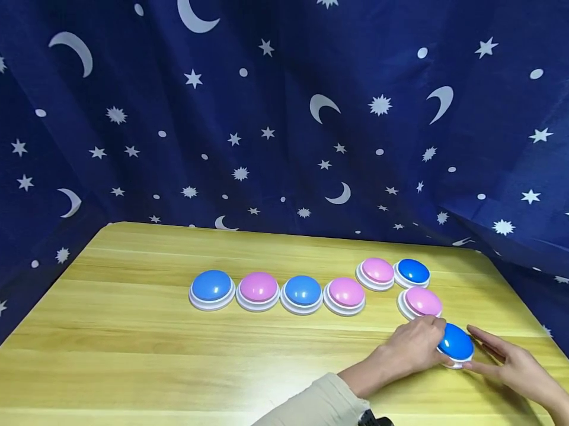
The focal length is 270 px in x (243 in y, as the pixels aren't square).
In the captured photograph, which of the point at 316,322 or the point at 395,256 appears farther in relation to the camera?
the point at 395,256

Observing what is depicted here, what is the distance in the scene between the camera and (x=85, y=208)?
1.954 ft

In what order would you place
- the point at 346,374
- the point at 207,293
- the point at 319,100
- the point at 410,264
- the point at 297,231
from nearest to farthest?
the point at 346,374
the point at 319,100
the point at 207,293
the point at 410,264
the point at 297,231

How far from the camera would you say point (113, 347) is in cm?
45.2

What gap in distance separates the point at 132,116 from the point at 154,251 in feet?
1.008

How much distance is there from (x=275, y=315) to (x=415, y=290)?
0.301 meters

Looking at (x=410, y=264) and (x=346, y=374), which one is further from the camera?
(x=410, y=264)

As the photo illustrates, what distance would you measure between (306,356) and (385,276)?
0.264 m

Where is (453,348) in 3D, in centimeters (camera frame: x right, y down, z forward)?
(30.4, 27.1, 47.3)

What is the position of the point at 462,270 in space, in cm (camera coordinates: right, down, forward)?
(44.5, 16.0, 65.7)

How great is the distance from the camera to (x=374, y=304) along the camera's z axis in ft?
1.862

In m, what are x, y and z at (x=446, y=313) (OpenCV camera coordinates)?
(0.347, 0.238, 0.565)

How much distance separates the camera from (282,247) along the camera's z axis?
671mm

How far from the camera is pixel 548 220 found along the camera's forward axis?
0.465 m

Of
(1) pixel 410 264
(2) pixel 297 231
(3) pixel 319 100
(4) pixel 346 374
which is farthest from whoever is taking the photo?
(2) pixel 297 231

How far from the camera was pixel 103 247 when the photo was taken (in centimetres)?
61.3

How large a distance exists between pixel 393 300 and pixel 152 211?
59.8cm

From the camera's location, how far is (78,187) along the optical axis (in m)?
0.570

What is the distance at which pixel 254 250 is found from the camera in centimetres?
64.9

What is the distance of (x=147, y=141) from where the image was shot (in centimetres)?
54.3

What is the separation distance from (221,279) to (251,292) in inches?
2.57

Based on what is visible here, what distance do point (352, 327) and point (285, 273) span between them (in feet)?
0.594

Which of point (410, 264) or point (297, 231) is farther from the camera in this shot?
point (297, 231)
